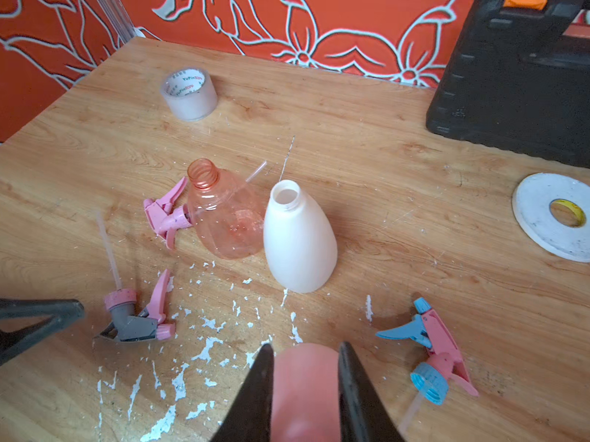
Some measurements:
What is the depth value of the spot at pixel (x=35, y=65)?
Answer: 55.9 cm
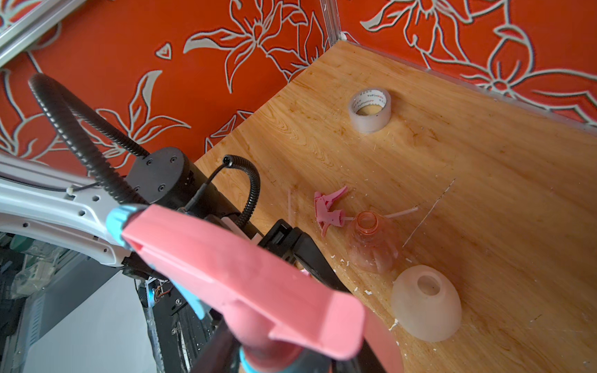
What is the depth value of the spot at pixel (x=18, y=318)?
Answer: 64.8 cm
